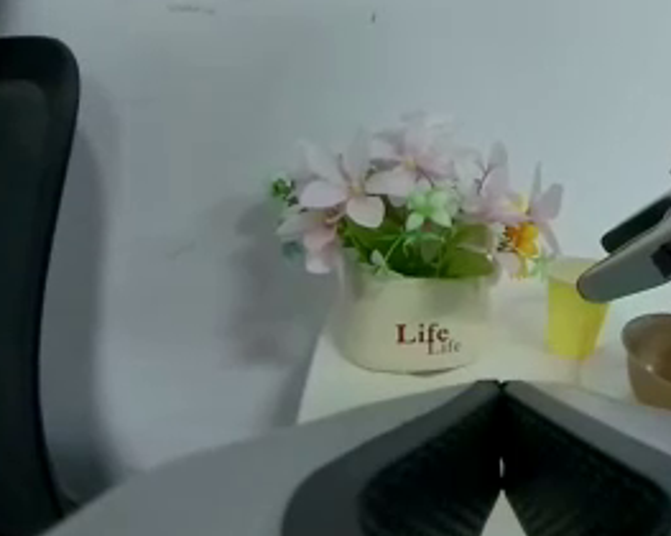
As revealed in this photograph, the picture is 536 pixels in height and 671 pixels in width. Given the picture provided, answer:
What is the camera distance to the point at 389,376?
1.029 feet

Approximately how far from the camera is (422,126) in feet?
0.890

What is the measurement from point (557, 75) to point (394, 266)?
0.261m

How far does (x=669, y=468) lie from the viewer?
0.051 metres

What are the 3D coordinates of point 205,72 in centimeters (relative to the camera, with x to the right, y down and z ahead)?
(-13.3, -17.6, 35.6)

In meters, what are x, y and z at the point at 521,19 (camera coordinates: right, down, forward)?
(0.165, -0.245, 0.295)

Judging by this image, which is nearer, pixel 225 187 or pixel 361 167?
pixel 361 167

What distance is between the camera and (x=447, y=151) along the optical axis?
27.6cm

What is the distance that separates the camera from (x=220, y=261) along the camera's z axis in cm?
42.0

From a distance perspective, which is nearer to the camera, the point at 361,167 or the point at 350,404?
the point at 361,167

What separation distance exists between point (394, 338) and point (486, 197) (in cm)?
12.7

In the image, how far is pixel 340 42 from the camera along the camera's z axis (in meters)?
0.331

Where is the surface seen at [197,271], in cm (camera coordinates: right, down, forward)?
(-14.3, 0.6, 42.7)

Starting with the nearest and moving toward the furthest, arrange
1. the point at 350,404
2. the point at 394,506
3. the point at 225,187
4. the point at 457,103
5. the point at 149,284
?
1. the point at 394,506
2. the point at 350,404
3. the point at 457,103
4. the point at 225,187
5. the point at 149,284

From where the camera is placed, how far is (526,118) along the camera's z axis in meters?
0.332

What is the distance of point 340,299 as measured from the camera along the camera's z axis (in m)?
0.326

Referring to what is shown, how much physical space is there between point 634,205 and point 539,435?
0.407 m

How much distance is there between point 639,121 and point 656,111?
0.029 metres

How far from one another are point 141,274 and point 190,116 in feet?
0.570

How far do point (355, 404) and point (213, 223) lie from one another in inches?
8.95

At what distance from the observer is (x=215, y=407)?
484 mm

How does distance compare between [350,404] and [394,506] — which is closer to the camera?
[394,506]

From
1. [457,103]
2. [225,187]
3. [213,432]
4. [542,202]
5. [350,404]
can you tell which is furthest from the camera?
[213,432]
